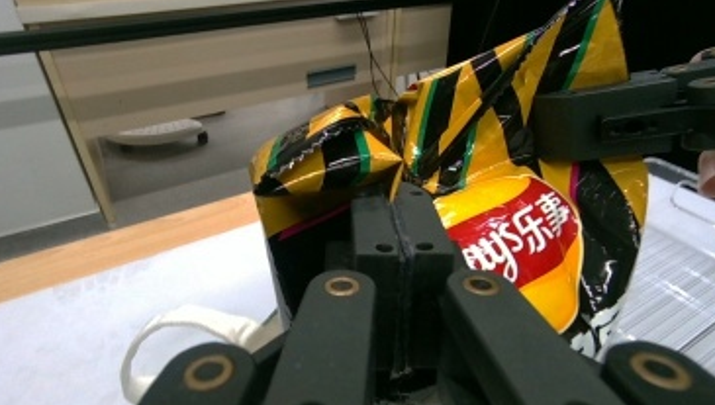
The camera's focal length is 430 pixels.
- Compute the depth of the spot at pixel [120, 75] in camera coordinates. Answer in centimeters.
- The spot at pixel [120, 75] sits about 124.5 centimeters away.
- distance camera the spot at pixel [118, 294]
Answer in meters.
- Looks like 0.401 meters.
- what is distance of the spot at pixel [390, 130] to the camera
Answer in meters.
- The depth is 0.153 meters.
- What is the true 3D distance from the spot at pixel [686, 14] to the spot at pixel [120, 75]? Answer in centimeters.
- I'd say 152.5 centimeters.
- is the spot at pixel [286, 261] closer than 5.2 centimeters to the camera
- Nope.
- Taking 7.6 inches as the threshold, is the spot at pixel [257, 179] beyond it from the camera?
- Nope.
